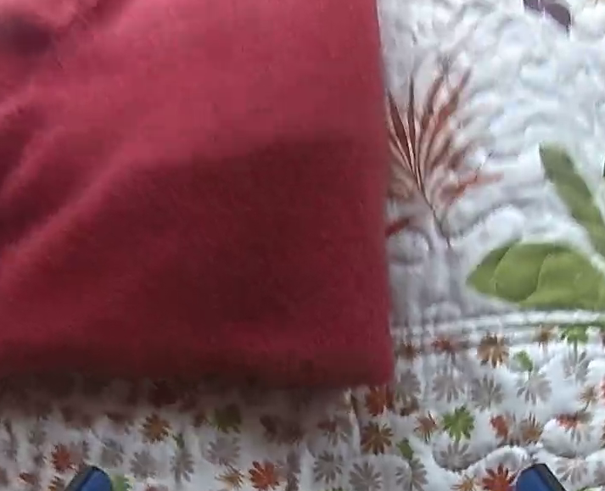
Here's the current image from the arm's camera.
Measure how far the spot at pixel (30,388) and the folded red garment at (162,159) are from each other. 133 millimetres
Work out how far the folded red garment at (162,159) is from the camera's viewpoint. 210 millimetres
Report the depth value at the spot at pixel (469,324). 202 millimetres
Is it the spot at pixel (30,388) or the spot at pixel (384,413) that's closer to the camera? the spot at pixel (384,413)
